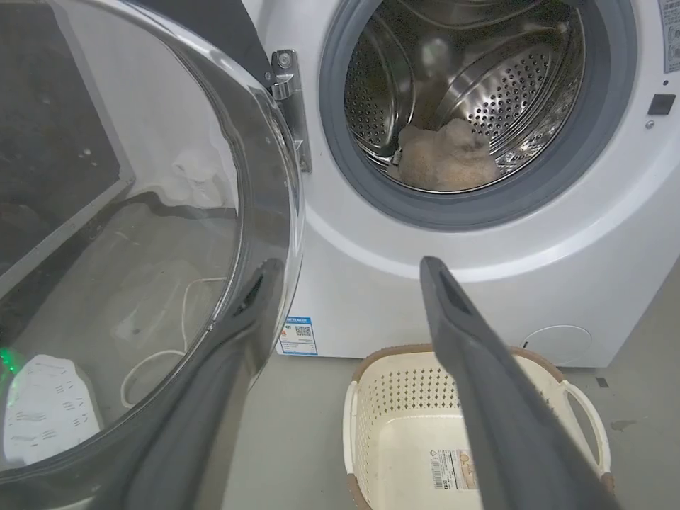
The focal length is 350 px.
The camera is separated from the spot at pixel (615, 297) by 49.0 cm.
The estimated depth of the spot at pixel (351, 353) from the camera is 65.4 cm.
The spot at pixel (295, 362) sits 70.8 cm from the camera.
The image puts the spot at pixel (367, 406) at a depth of 54.7 cm.
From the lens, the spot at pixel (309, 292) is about 56.7 cm away.
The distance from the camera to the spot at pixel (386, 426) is 58.1 cm.
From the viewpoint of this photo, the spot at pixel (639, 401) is 56.9 cm away.
